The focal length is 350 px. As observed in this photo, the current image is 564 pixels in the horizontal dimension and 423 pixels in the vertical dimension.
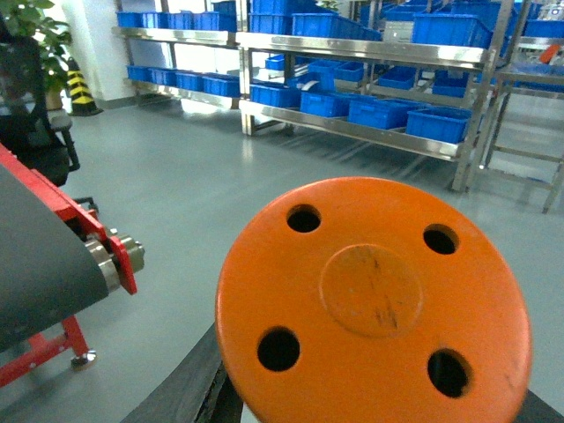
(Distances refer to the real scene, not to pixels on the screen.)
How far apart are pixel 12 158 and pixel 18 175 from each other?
10.0 centimetres

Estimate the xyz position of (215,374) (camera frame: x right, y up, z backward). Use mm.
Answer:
(-16, -34, -77)

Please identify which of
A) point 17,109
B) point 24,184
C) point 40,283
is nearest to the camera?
point 40,283

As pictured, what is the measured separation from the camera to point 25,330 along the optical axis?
0.43 meters

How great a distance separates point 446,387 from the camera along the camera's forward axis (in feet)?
0.24

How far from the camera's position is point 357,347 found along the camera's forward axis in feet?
0.23

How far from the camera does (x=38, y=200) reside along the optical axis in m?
0.60

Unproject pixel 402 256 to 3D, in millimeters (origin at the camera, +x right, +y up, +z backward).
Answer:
(26, -8, -80)

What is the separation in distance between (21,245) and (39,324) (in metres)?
0.12

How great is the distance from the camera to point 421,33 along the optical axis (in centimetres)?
207.4

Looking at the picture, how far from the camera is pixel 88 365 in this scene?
4.005 ft

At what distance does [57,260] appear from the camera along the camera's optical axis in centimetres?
47.3

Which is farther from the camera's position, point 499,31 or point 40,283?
point 499,31

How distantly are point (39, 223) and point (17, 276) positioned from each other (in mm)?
124

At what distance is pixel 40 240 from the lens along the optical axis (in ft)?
1.65

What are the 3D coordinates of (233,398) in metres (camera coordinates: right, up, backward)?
(-0.013, -0.041, -0.081)

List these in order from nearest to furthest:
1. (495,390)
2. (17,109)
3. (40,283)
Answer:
(495,390), (40,283), (17,109)

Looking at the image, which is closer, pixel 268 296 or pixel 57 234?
pixel 268 296

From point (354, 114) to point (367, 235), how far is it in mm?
2673

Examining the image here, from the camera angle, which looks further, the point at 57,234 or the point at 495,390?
the point at 57,234

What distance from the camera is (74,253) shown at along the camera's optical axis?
489mm

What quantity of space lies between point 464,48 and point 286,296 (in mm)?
2327

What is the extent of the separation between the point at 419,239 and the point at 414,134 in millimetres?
2483
